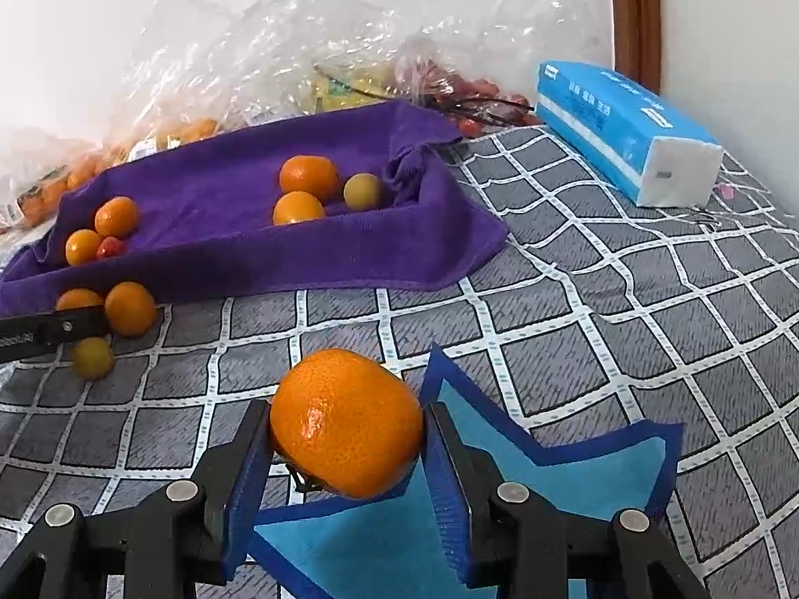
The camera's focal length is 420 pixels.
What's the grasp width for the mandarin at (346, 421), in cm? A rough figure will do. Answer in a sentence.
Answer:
The mandarin at (346, 421) has a width of 4cm.
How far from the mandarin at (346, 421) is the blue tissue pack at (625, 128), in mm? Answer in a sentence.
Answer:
In the real scene, the blue tissue pack at (625, 128) and the mandarin at (346, 421) are separated by 259mm, point to point.
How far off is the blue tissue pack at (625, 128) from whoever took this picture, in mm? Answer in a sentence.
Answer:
Along the camera's viewing axis, the blue tissue pack at (625, 128) is 212mm out.
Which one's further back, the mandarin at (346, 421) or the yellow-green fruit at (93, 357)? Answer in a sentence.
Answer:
Of the mandarin at (346, 421) and the yellow-green fruit at (93, 357), the one with the larger depth is the yellow-green fruit.
